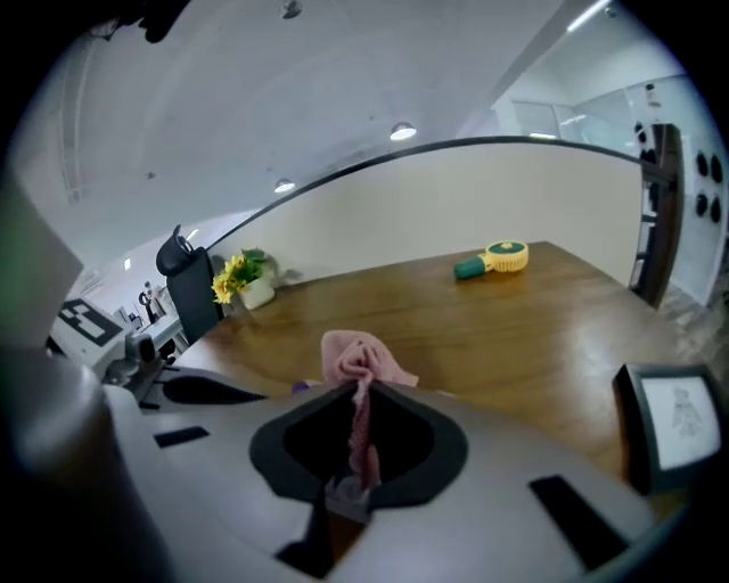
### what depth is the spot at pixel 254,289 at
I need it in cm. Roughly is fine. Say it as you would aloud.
Forty-seven centimetres

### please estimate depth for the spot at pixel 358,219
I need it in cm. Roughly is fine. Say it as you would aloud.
Forty-three centimetres

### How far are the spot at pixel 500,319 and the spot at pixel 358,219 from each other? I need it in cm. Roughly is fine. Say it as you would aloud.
Thirty-nine centimetres

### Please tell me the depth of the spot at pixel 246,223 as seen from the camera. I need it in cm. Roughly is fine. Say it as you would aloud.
Fifty-two centimetres

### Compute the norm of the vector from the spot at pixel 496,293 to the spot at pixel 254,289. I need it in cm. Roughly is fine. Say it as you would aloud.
Fifty-nine centimetres

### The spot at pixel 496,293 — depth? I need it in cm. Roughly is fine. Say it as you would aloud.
Twenty-three centimetres

